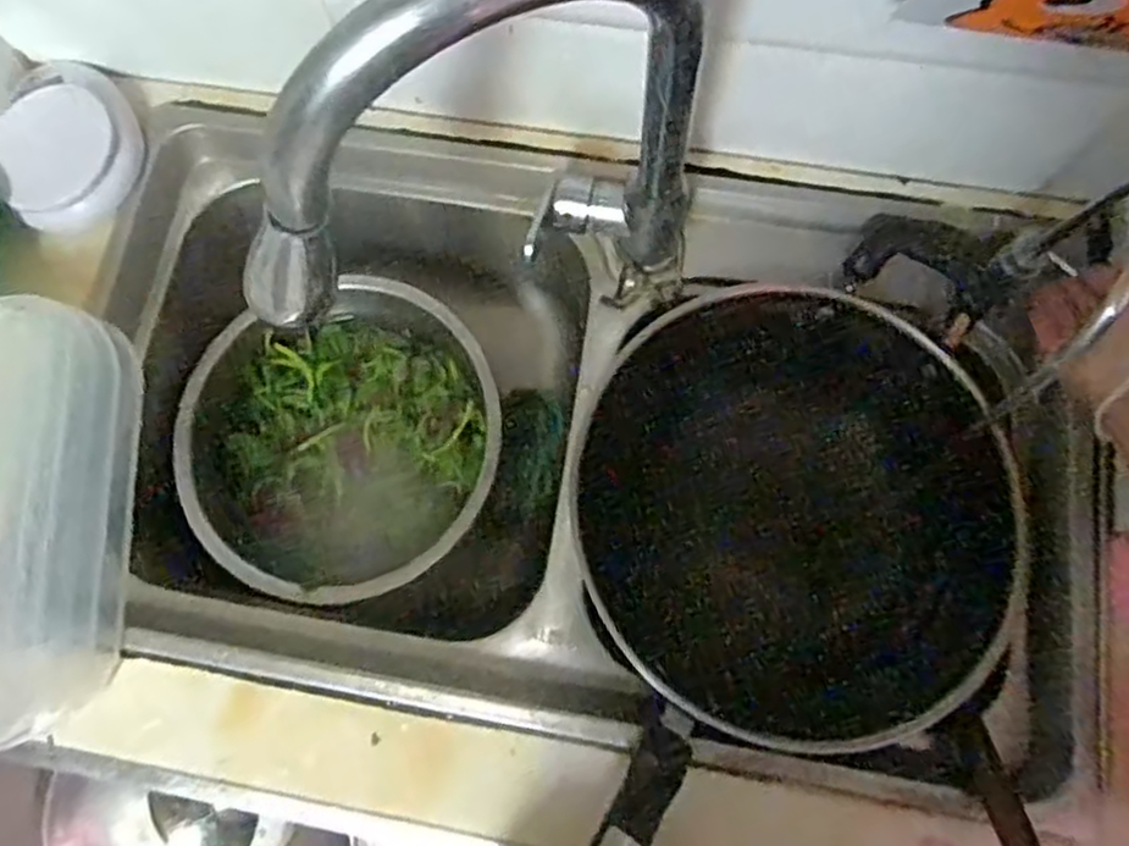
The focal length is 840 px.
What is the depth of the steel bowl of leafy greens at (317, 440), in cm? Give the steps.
Endpoints: (338, 277), (338, 608)
Physical size ≈ 29.3 cm
Size in pixels = 608 − 277 = 331 px
Depth = focal length × physical size ÷ size in pixels = 840 × 29.3 ÷ 331 = 74.4 cm
